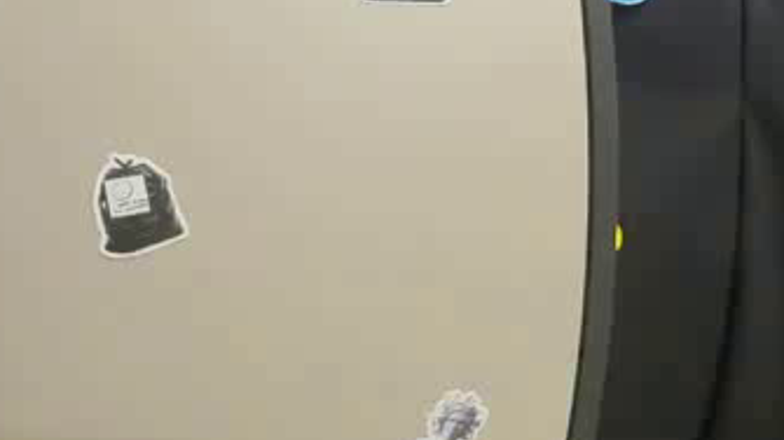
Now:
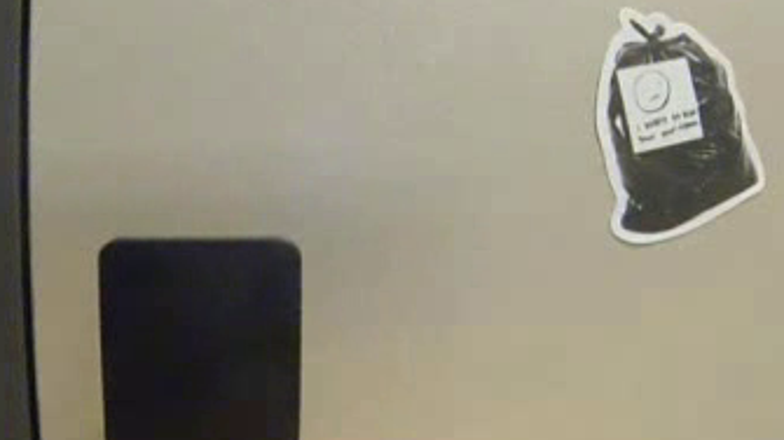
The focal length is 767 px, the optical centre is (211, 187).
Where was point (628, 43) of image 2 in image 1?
[111, 168]
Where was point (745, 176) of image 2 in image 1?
[175, 230]
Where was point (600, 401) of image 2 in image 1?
[114, 337]
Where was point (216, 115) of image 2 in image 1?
out of view
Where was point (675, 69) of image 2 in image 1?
[136, 180]
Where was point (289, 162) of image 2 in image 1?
out of view
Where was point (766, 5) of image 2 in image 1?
[223, 145]
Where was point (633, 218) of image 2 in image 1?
[125, 252]
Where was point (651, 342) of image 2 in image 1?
[140, 312]
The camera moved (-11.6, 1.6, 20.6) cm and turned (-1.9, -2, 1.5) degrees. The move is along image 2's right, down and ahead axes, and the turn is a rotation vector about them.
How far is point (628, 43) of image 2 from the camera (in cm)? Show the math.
Same point in image 1: (111, 168)
Lens distortion: too large to triangulate
Depth ≈ 14.6 cm
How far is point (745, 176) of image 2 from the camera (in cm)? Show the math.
Same point in image 1: (175, 230)
Lens distortion: too large to triangulate
Depth ≈ 14.5 cm
